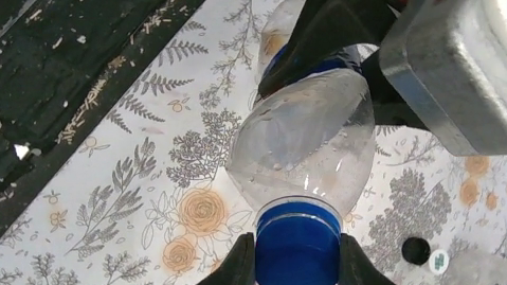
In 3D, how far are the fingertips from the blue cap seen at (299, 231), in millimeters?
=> 15 mm
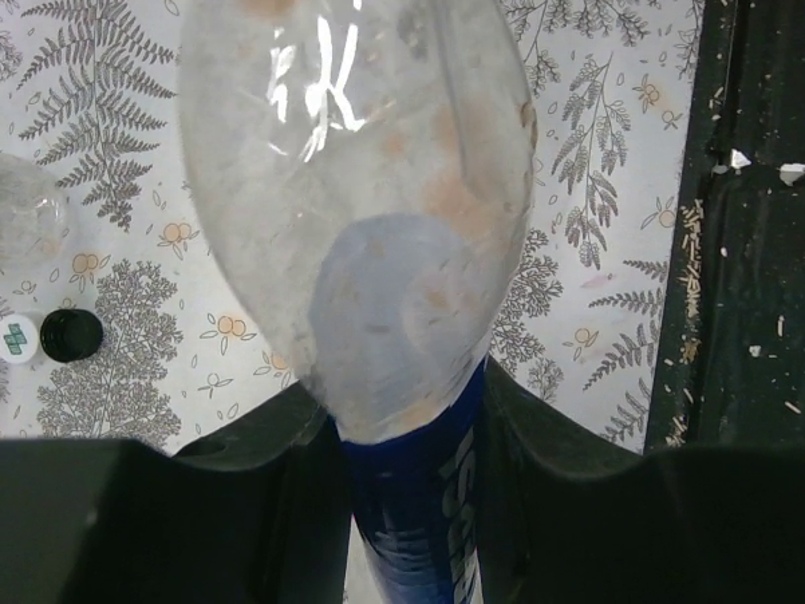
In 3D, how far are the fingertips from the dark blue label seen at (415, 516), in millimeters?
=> 59 mm
